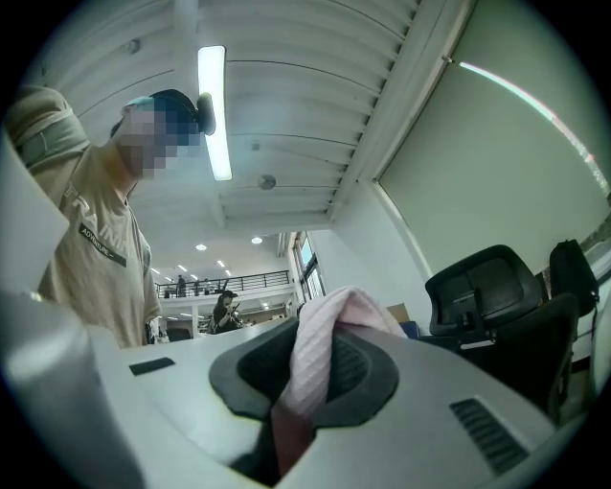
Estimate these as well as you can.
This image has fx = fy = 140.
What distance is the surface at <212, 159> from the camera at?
1.08 meters
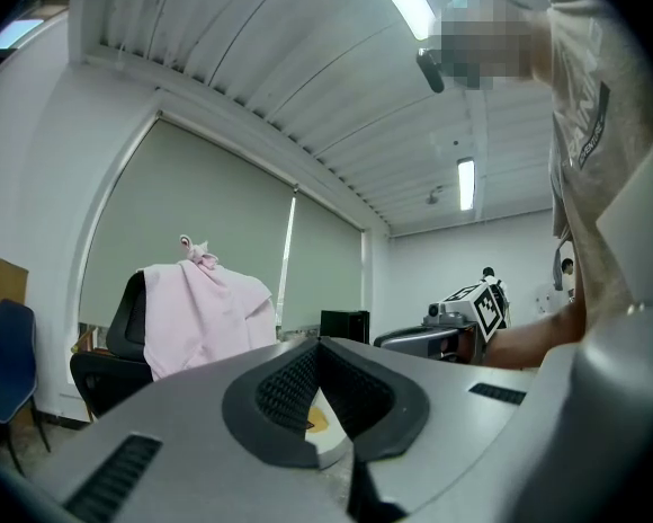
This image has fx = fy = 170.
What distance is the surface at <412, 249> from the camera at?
3.53 meters
